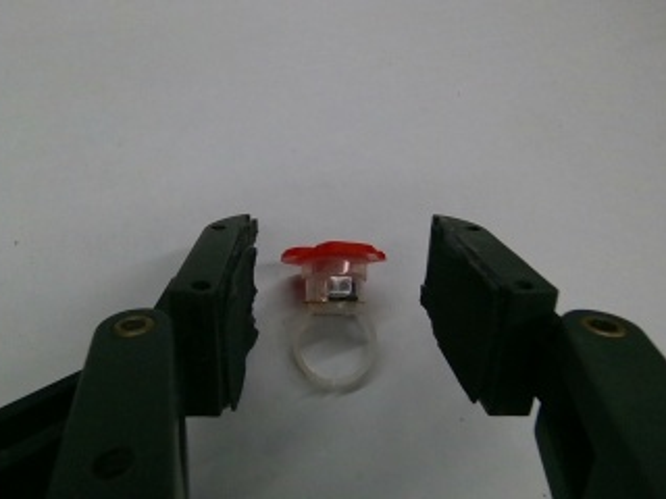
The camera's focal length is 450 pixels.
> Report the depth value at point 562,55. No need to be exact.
202 mm
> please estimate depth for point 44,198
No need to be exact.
112 mm
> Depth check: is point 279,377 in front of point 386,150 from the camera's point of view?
Yes
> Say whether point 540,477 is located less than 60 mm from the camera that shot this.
No
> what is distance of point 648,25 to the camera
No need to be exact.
233 mm
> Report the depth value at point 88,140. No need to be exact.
124 mm
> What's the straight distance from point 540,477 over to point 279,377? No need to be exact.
66 mm
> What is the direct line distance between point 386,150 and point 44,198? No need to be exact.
100 mm
